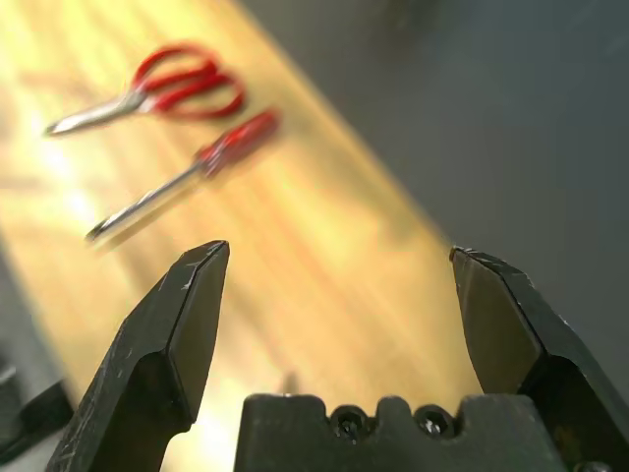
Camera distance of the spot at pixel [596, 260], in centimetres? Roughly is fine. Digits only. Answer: 25
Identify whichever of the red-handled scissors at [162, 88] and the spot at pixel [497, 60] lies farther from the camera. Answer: red-handled scissors at [162, 88]
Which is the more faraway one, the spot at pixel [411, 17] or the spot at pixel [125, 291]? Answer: spot at pixel [411, 17]
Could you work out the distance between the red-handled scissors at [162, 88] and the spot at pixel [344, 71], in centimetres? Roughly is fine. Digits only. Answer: 16
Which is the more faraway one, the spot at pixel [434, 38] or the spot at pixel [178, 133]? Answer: spot at pixel [178, 133]
